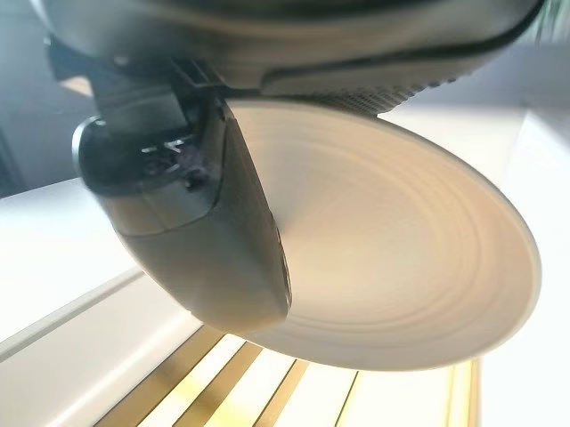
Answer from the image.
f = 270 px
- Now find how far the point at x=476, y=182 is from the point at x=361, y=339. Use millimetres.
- Around 123 millimetres, point to point.
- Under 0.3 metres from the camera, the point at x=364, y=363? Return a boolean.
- true
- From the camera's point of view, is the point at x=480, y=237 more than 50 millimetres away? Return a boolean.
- true
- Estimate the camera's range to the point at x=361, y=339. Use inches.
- It's about 6.6 inches away.
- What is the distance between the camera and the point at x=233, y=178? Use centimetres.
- That's 5.5 centimetres.
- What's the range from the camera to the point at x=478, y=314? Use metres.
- It's about 0.112 metres away.
